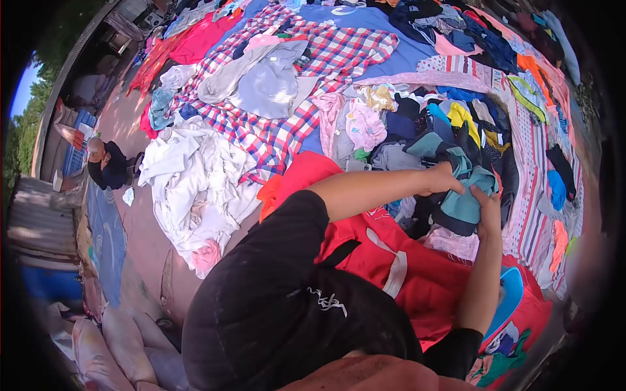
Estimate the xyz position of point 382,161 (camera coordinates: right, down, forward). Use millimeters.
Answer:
(313, -104, 805)

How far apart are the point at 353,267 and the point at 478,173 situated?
0.382 metres

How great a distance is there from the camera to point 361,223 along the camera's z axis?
1.848 feet

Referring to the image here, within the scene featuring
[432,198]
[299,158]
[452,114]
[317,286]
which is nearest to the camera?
[317,286]

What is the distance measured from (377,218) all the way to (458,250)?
38.9 cm

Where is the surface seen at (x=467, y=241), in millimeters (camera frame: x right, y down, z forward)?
(601, 215, 563)

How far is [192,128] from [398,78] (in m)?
1.280

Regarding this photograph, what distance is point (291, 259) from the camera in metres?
0.255

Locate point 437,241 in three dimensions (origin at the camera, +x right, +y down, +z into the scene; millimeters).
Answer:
(447, 194, 573)

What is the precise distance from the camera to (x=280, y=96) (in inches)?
43.29

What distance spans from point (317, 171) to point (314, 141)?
1.921 ft

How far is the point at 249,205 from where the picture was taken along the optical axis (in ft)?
3.502

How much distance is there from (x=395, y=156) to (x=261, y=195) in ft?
2.203

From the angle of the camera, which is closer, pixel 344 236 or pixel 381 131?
pixel 344 236

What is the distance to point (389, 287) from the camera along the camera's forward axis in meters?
0.440

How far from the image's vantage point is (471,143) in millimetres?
625

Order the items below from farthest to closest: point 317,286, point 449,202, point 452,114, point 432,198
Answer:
point 452,114 > point 432,198 > point 449,202 > point 317,286

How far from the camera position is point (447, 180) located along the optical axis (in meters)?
0.357

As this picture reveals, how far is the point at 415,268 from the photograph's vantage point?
479mm

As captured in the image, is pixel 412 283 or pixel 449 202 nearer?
pixel 449 202

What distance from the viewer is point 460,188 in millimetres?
351

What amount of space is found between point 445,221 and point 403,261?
0.697 ft

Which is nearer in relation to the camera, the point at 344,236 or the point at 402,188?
the point at 402,188
